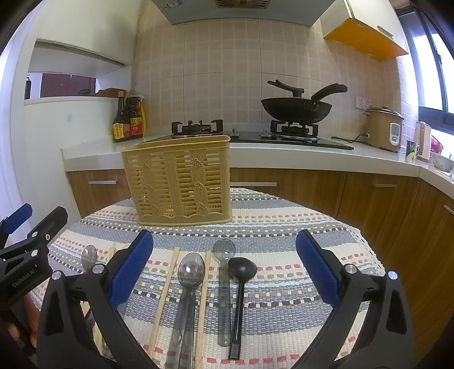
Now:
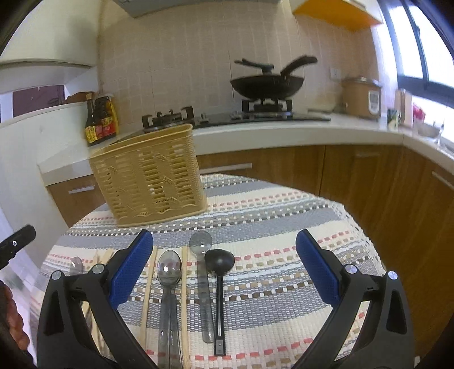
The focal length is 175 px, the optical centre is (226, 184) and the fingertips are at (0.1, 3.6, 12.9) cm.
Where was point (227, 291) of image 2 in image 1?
[247, 297]
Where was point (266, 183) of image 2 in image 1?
[290, 202]
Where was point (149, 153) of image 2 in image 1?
[186, 157]
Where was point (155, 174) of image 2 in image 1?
[188, 178]
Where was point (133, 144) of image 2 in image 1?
[171, 145]
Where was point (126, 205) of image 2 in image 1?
[152, 204]
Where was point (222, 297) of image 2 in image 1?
[242, 303]
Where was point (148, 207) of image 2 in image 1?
[175, 209]
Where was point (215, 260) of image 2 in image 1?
[238, 267]
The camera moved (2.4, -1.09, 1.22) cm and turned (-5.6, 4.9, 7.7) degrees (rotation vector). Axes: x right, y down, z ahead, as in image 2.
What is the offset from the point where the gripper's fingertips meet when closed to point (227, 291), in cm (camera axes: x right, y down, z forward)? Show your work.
Match in image 1: (247, 297)
Lens distortion: too large to triangulate
Depth ~ 17.2 cm
Right of the camera ~ 0.1 cm
Down from the camera ~ 12.1 cm
Offset = (right, down, depth) - fingertips = (0.1, 12.1, 17.2) - (0.1, 3.6, 12.9) = (0.0, 8.5, 4.3) cm
Would closing now pinch that exact spot? no
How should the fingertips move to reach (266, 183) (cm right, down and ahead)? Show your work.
Match in image 1: (290, 202)
Lens distortion: small
Corrected for the turn = (290, 202) rotated by (5.6, -4.9, -7.7) degrees = (274, 177)
Shift in x = 274 - 266 = 8 px, too small to triangulate
Depth ~ 36.3 cm
Right of the camera ~ 8.5 cm
Down from the camera ~ -0.3 cm
Offset = (right, down, depth) - fingertips = (8.5, -0.3, 36.3) - (0.1, 3.6, 12.9) = (8.4, -3.9, 23.4) cm
Would closing now pinch that exact spot? no
